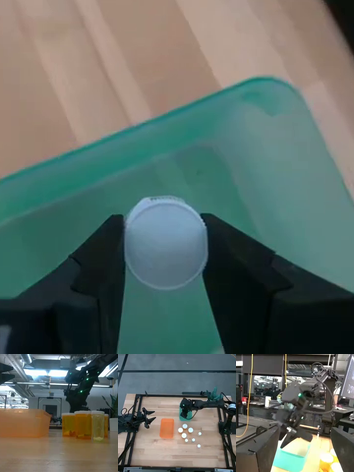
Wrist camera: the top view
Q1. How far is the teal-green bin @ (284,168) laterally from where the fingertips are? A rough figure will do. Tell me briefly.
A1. 0.08 metres to the right.

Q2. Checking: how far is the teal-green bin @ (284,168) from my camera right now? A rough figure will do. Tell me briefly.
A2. 0.19 metres.

